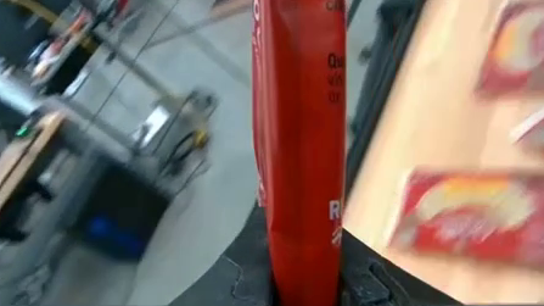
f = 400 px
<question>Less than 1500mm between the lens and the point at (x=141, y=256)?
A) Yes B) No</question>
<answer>B</answer>
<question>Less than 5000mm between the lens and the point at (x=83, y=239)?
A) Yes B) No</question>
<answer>A</answer>
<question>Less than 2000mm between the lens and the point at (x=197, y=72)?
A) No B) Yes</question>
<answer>A</answer>
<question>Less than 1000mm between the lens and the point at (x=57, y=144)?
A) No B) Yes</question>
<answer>A</answer>
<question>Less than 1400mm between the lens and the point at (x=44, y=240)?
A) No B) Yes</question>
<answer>A</answer>
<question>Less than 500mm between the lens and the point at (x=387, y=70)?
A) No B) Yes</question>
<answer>A</answer>
